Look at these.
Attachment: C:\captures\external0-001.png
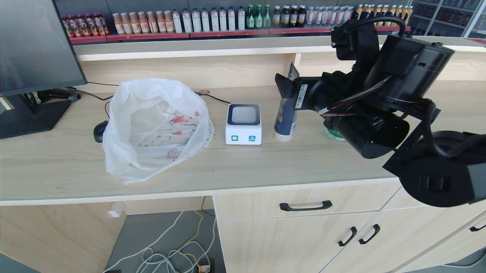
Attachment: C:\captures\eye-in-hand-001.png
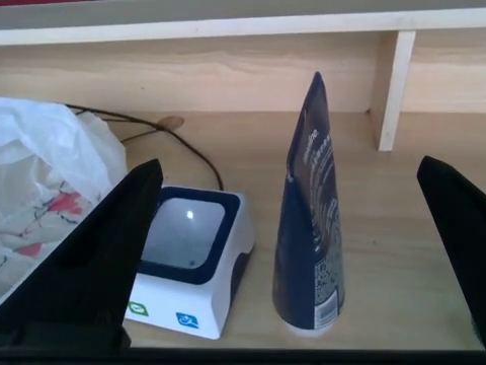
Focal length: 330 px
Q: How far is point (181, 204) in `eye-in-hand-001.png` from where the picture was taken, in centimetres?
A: 31.1
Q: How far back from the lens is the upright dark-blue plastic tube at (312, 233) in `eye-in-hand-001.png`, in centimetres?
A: 16.4
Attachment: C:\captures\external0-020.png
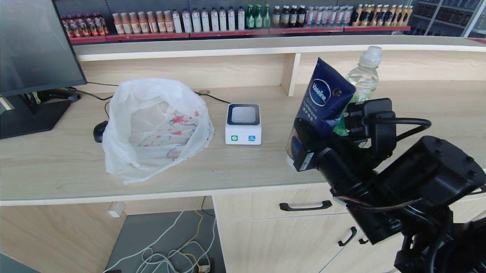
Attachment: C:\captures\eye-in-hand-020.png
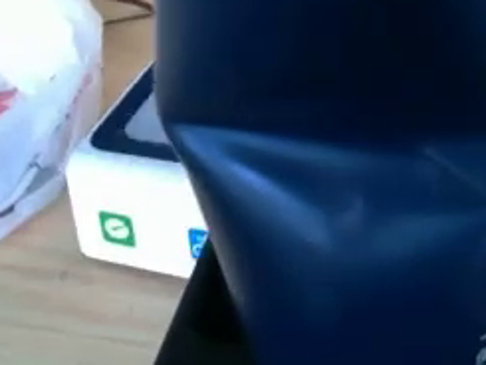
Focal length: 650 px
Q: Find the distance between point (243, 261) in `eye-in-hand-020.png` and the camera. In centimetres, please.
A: 6.1
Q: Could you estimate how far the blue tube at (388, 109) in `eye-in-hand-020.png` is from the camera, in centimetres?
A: 5.1
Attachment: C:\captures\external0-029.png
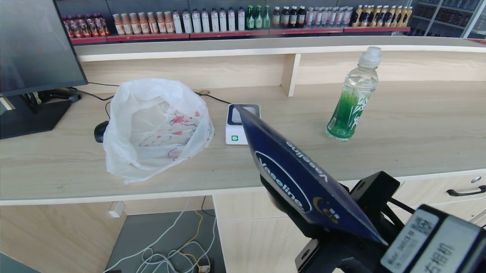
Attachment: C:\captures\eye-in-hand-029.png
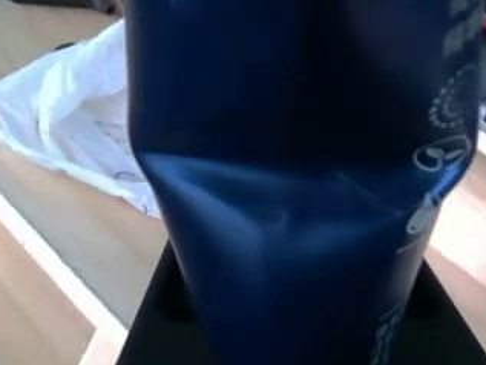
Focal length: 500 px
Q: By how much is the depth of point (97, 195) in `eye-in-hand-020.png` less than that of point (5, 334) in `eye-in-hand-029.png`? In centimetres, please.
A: 104.6
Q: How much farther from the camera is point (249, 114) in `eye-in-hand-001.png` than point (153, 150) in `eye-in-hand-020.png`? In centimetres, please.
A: 26.8
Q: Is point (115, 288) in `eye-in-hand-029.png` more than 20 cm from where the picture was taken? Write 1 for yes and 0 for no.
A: 1
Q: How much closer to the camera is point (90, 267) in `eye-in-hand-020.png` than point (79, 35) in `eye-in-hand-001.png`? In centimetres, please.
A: 11.6
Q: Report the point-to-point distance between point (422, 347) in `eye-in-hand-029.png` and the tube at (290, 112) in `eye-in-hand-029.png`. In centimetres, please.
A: 4.6
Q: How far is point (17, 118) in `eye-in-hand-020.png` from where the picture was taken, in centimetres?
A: 37.1
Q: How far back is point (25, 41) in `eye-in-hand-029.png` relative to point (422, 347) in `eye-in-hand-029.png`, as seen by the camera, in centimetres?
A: 56.5
